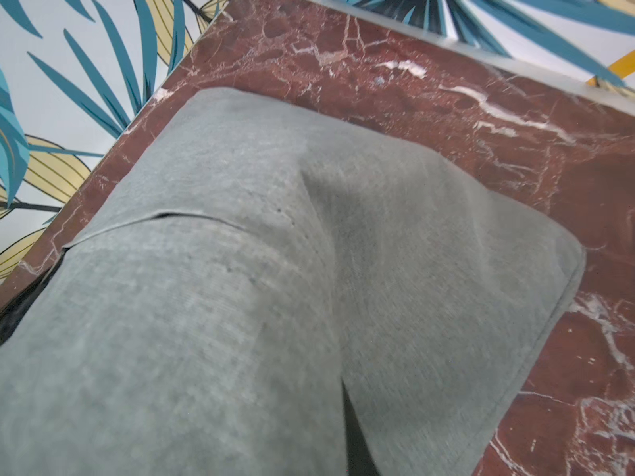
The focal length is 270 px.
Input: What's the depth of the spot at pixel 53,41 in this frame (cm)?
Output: Looks like 31.4 cm.
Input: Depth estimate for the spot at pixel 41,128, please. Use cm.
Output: It's about 34.6 cm away.
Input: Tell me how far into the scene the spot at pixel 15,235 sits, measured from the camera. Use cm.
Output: 38.0 cm.
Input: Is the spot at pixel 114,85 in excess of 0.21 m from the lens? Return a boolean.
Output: true
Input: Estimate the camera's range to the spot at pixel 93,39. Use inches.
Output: Roughly 13.5 in.
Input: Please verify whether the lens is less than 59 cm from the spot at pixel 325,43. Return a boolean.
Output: true
